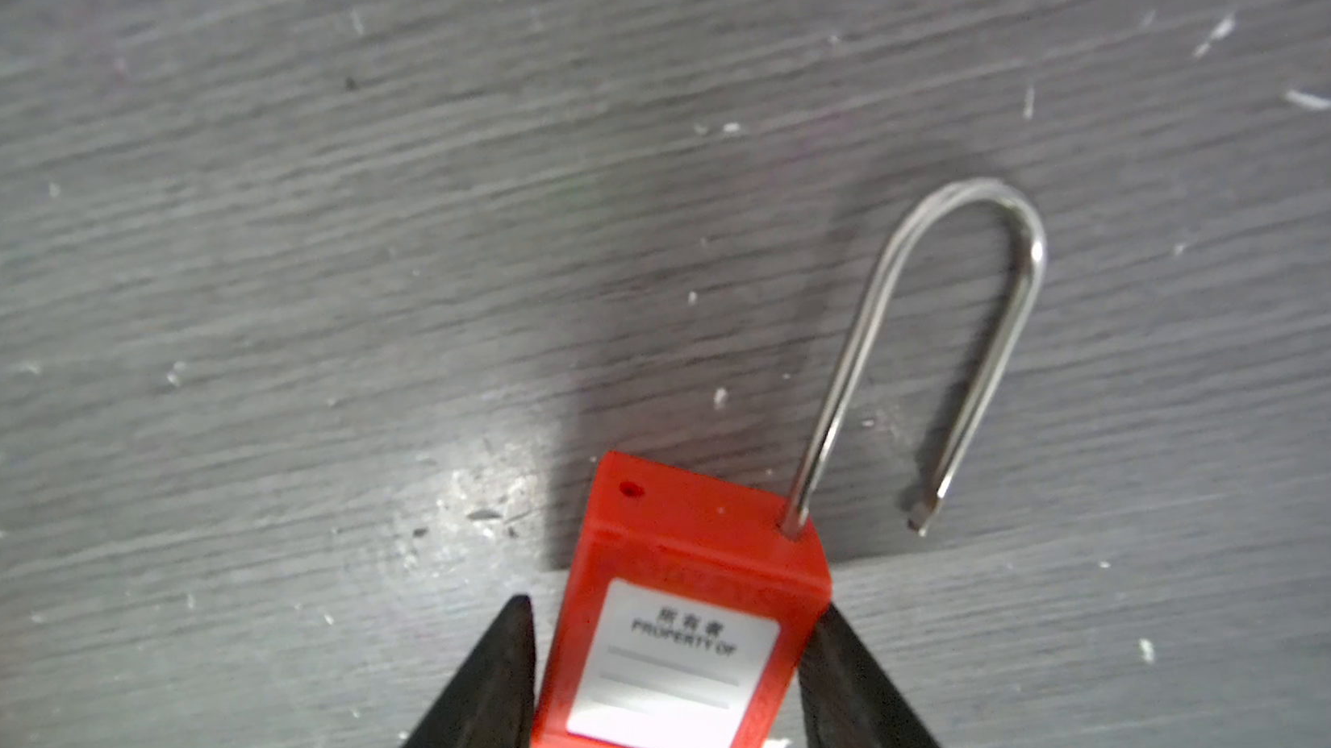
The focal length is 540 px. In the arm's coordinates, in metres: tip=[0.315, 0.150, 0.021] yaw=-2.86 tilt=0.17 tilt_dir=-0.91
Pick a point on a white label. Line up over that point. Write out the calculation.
White label: pixel (677, 658)
Where the gripper would land: (669, 620)
Error right in the image ≈ 0.002 m
Error up in the image ≈ 0.003 m
Image right, in the arm's axes = (cos(yaw), sin(yaw)) = (cos(-2.86), sin(-2.86)) = (-0.961, -0.278)
Image up, in the arm's axes = (-sin(yaw), cos(yaw)) = (0.278, -0.961)
Move = error right · image right + error up · image up = 0.002 · (-0.961, -0.278) + 0.003 · (0.278, -0.961) = (-0.001, -0.003) m
Goal = tip + move = (0.315, 0.150) + (-0.001, -0.003) = (0.314, 0.147) m
Distance to move = √((-0.001)² + (-0.003)²) = 0.003 m
Already lined up (within 0.02 m)? 0.003 < 0.02, so yes
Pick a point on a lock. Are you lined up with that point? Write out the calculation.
Lock: pixel (698, 583)
Where the gripper would land: (669, 620)
Error right in the image ≈ 0.005 m
Error up in the image ≈ 0.016 m
Image right, in the arm's axes = (cos(yaw), sin(yaw)) = (cos(-2.86), sin(-2.86)) = (-0.961, -0.278)
Image up, in the arm's axes = (-sin(yaw), cos(yaw)) = (0.278, -0.961)
Move = error right · image right + error up · image up = 0.005 · (-0.961, -0.278) + 0.016 · (0.278, -0.961) = (0.000, -0.017) m
Goal = tip + move = (0.315, 0.150) + (0.000, -0.017) = (0.315, 0.133) m
Distance to move = √(0.000² + (-0.017)²) = 0.017 m
Lined up (within 0.02 m)? 0.017 < 0.02, so yes
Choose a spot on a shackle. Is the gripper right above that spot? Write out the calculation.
Shackle: pixel (973, 191)
Where the gripper would land: (669, 620)
Error right in the image ≈ 0.046 m
Error up in the image ≈ 0.068 m
Image right, in the arm's axes = (cos(yaw), sin(yaw)) = (cos(-2.86), sin(-2.86)) = (-0.961, -0.278)
Image up, in the arm's axes = (-sin(yaw), cos(yaw)) = (0.278, -0.961)
Move = error right · image right + error up · image up = 0.046 · (-0.961, -0.278) + 0.068 · (0.278, -0.961) = (-0.025, -0.078) m
Goal = tip + move = (0.315, 0.150) + (-0.025, -0.078) = (0.290, 0.072) m
Distance to move = √((-0.025)² + (-0.078)²) = 0.082 m
Lined up (within 0.02 m)? 0.082 ≥ 0.02, so no
